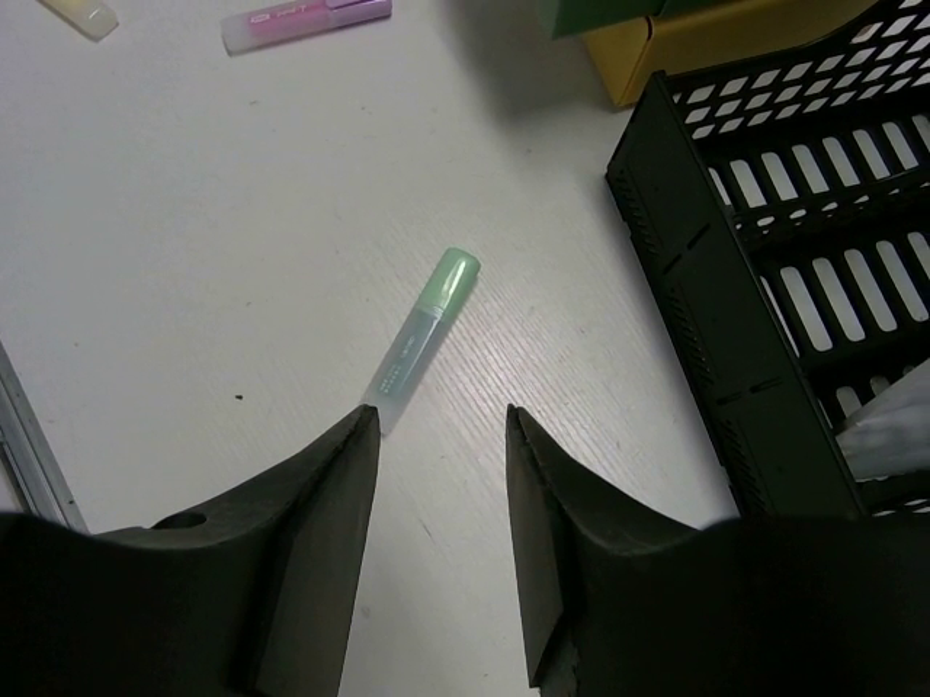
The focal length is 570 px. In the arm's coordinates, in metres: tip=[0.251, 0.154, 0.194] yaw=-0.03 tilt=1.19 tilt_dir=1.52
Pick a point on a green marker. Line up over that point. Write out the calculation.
Green marker: at (451, 283)
Where the gripper would land: (436, 481)
Error right in the image ≈ 0.007 m
Error up in the image ≈ 0.113 m
Image right, in the arm's axes = (cos(yaw), sin(yaw)) = (cos(-0.03), sin(-0.03)) = (1.000, -0.030)
Image up, in the arm's axes = (-sin(yaw), cos(yaw)) = (0.030, 1.000)
Move = error right × image right + error up × image up = 0.007 × (1.000, -0.030) + 0.113 × (0.030, 1.000) = (0.010, 0.113) m
Target = tip + move = (0.251, 0.154) + (0.010, 0.113) = (0.261, 0.267) m
Length of the move = √(0.010² + 0.113²) = 0.113 m
Lined up before moving (within 0.02 m)? 0.113 ≥ 0.02, so no
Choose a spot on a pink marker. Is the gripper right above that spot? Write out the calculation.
Pink marker: at (301, 25)
Where the gripper would land: (436, 481)
Error right in the image ≈ -0.101 m
Error up in the image ≈ 0.306 m
Image right, in the arm's axes = (cos(yaw), sin(yaw)) = (cos(-0.03), sin(-0.03)) = (1.000, -0.030)
Image up, in the arm's axes = (-sin(yaw), cos(yaw)) = (0.030, 1.000)
Move = error right × image right + error up × image up = -0.101 × (1.000, -0.030) + 0.306 × (0.030, 1.000) = (-0.092, 0.309) m
Target = tip + move = (0.251, 0.154) + (-0.092, 0.309) = (0.159, 0.463) m
Length of the move = √((-0.092)² + 0.309²) = 0.322 m
Lined up (within 0.02 m)? 0.322 ≥ 0.02, so no
